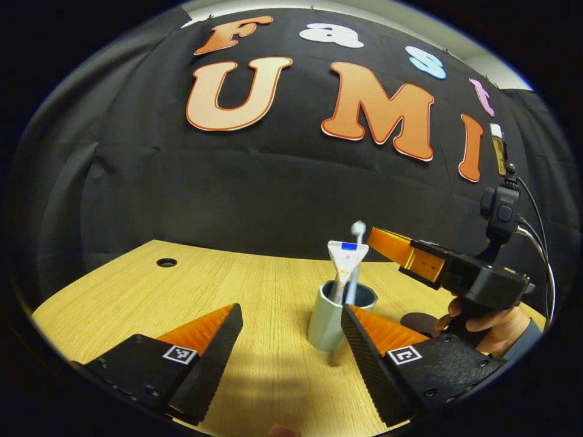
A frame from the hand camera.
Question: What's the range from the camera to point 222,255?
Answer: About 52.8 centimetres from the camera.

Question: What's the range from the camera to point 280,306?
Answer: About 33.3 centimetres from the camera.

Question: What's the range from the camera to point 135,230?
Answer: About 50.1 centimetres from the camera.

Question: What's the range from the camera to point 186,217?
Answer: About 53.0 centimetres from the camera.

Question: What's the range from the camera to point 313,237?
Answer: About 55.1 centimetres from the camera.

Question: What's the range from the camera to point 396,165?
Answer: About 48.5 centimetres from the camera.

